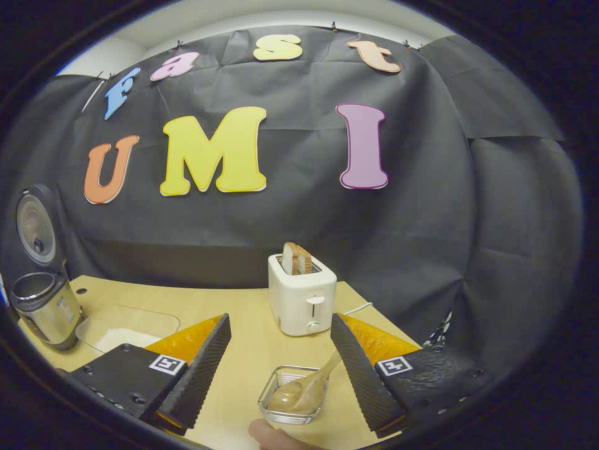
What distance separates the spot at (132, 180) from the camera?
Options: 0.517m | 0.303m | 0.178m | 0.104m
0.517m

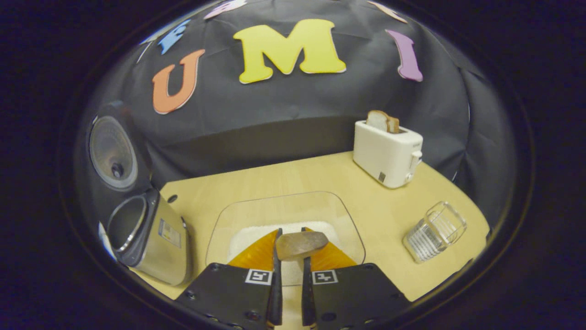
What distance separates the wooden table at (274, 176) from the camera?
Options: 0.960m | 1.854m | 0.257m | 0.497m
0.497m

